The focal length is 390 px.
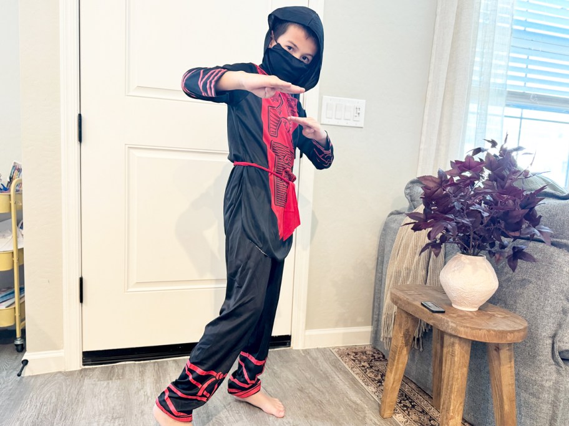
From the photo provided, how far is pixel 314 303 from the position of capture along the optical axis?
194cm

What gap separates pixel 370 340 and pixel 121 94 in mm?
1639

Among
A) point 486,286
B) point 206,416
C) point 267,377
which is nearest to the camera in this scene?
point 486,286

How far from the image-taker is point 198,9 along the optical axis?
5.32 ft

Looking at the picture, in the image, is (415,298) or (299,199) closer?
(415,298)

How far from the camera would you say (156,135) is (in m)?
1.64

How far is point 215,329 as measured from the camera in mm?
1157

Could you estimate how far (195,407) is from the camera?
1179 millimetres

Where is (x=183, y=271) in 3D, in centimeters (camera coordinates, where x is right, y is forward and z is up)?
(-45, 173, -26)

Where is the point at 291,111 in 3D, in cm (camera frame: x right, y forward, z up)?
(2, 129, 33)

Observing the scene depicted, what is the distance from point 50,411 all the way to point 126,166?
923mm

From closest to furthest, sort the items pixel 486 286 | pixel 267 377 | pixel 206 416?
1. pixel 486 286
2. pixel 206 416
3. pixel 267 377

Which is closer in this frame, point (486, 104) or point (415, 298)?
point (415, 298)

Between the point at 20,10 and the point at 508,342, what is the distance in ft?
6.31

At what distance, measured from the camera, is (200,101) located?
167 centimetres

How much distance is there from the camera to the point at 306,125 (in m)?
1.18

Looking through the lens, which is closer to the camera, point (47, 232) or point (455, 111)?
point (47, 232)

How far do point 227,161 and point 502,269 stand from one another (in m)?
1.15

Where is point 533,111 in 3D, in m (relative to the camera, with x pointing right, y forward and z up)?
(1.33, 2.11, 0.55)

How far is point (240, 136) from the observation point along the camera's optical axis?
3.94ft

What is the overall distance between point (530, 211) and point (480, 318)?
34cm

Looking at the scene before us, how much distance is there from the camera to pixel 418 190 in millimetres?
1745

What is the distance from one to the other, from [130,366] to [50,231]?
0.65m
